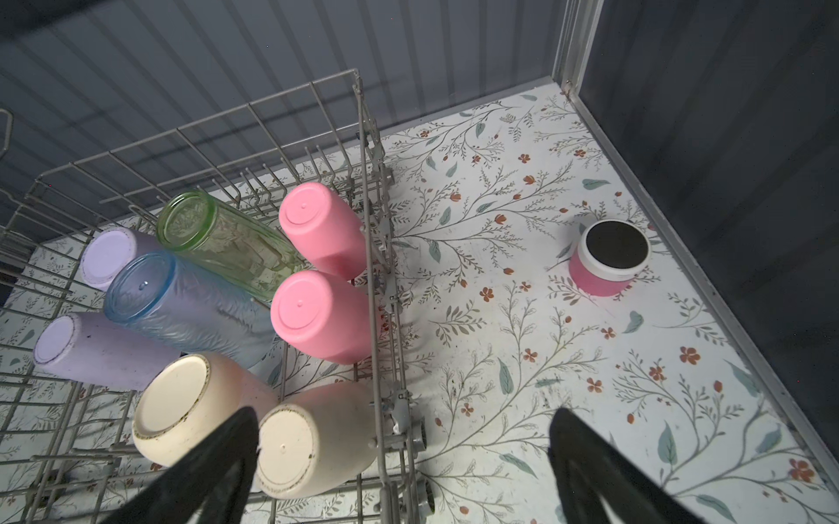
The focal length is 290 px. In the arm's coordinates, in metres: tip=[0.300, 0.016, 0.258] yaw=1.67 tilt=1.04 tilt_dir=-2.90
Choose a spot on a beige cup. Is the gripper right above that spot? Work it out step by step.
Beige cup: pixel (202, 386)
Spot straight below the gripper: (457, 440)
Offset right in the image: about -0.201 m
Offset up in the image: about 0.036 m
Image right, in the arm's axes = (cos(yaw), sin(yaw)) = (cos(1.67), sin(1.67)) = (-0.099, 0.995)
Image up, in the arm's axes = (-sin(yaw), cos(yaw)) = (-0.995, -0.099)
Move = offset right * image right + offset up * image up = -0.201 * (-0.099, 0.995) + 0.036 * (-0.995, -0.099) = (-0.016, -0.204) m
Goal = tip + move = (0.300, 0.016) + (-0.016, -0.204) = (0.284, -0.188) m
Length of the move = sqrt((-0.016)^2 + (-0.204)^2) = 0.205 m
Lined up (within 0.02 m)? 0.205 >= 0.02, so no
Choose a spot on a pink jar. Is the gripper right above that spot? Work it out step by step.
Pink jar: pixel (610, 257)
Spot straight below the gripper: (457, 440)
Offset right in the image: about 0.169 m
Offset up in the image: about 0.144 m
Image right, in the arm's axes = (cos(yaw), sin(yaw)) = (cos(1.67), sin(1.67)) = (-0.099, 0.995)
Image up, in the arm's axes = (-sin(yaw), cos(yaw)) = (-0.995, -0.099)
Move = offset right * image right + offset up * image up = 0.169 * (-0.099, 0.995) + 0.144 * (-0.995, -0.099) = (-0.160, 0.154) m
Goal = tip + move = (0.300, 0.016) + (-0.160, 0.154) = (0.140, 0.170) m
Length of the move = sqrt((-0.160)^2 + 0.154^2) = 0.222 m
Lined up (within 0.02 m)? 0.222 >= 0.02, so no
